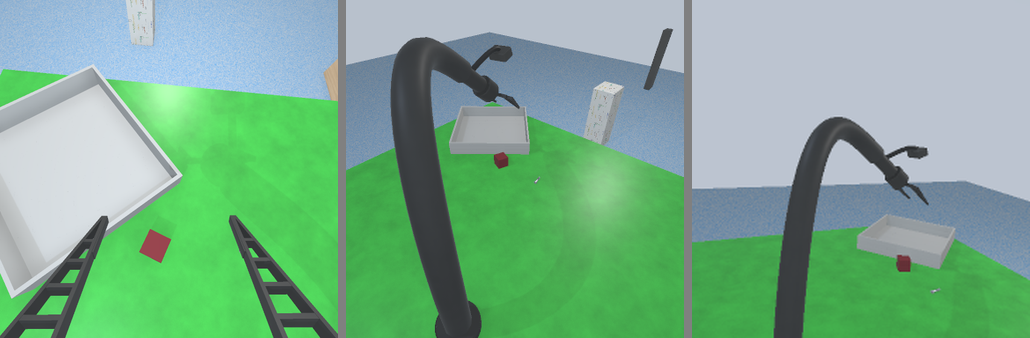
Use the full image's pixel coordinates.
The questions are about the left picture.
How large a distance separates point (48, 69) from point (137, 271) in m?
1.744

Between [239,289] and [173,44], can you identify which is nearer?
[239,289]

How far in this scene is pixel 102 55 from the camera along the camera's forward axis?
5.148ft

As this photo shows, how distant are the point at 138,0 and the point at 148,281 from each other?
169.9cm

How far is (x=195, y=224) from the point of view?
0.354 meters

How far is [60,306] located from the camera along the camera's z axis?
299 millimetres

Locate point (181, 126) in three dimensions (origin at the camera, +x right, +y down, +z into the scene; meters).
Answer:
(0.029, -0.093, 0.423)

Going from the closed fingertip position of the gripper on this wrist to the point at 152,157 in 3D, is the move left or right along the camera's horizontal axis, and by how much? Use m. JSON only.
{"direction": "left", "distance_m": 0.033}

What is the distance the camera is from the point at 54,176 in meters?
0.364

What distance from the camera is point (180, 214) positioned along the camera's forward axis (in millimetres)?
358

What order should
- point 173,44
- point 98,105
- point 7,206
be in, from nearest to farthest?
point 7,206 → point 98,105 → point 173,44

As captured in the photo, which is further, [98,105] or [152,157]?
[98,105]

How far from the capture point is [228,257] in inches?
13.32

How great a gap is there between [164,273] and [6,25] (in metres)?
2.346

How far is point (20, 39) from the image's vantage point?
1572 mm

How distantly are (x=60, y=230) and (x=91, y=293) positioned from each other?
117 mm

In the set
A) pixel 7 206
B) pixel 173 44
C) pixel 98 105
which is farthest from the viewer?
pixel 173 44

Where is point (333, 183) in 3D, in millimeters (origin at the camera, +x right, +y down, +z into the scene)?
(344, 31, 399)

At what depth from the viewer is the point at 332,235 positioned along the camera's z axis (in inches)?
14.28

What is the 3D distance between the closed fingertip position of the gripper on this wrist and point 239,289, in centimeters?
27.9

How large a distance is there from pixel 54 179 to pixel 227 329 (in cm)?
39.5

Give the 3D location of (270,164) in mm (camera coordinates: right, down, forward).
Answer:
(215, -10, 405)

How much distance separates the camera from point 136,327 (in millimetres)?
296

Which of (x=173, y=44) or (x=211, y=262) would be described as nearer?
(x=211, y=262)

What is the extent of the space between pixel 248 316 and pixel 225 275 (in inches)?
2.65

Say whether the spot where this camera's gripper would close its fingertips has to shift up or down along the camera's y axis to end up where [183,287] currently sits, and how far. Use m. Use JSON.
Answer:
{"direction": "down", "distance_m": 0.163}

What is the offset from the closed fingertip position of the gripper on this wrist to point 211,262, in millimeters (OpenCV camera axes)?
(74, 129, 199)
